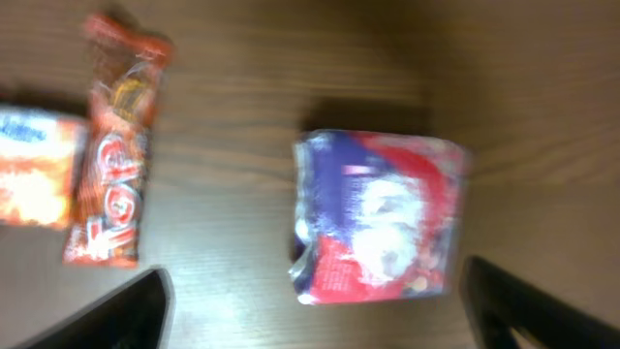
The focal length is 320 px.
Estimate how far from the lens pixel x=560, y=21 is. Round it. 30 cm.
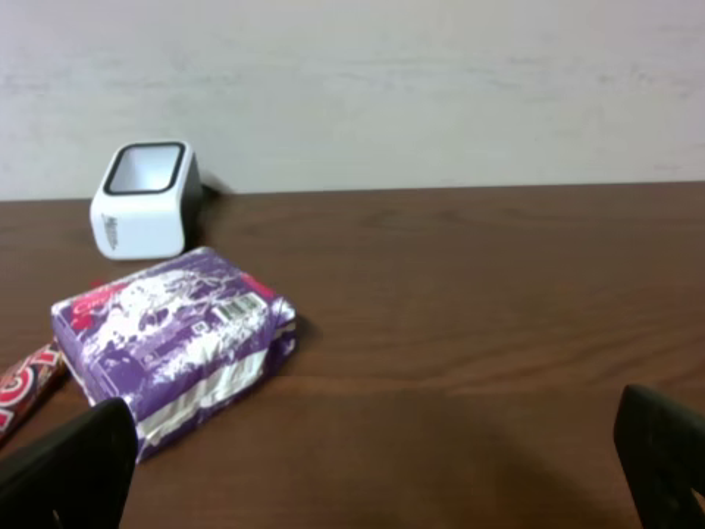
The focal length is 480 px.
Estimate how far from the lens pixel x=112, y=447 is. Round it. 9 cm.
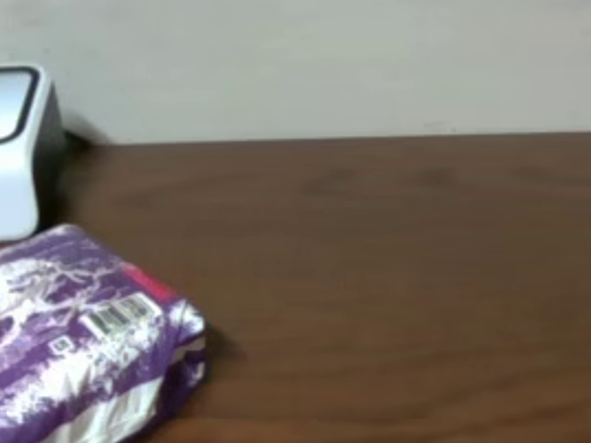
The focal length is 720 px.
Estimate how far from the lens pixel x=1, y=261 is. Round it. 33 cm.
